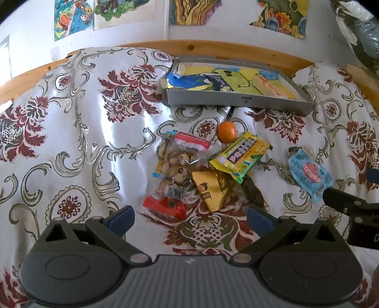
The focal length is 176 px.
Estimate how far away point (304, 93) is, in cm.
36.3
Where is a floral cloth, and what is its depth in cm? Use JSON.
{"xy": [83, 142], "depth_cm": 25.3}
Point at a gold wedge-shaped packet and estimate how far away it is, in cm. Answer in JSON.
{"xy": [210, 190], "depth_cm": 23.6}
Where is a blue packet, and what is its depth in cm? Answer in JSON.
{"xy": [310, 174], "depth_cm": 24.2}
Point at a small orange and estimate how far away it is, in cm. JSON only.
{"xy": [226, 131], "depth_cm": 28.4}
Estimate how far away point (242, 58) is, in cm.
48.9
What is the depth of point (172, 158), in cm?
25.8
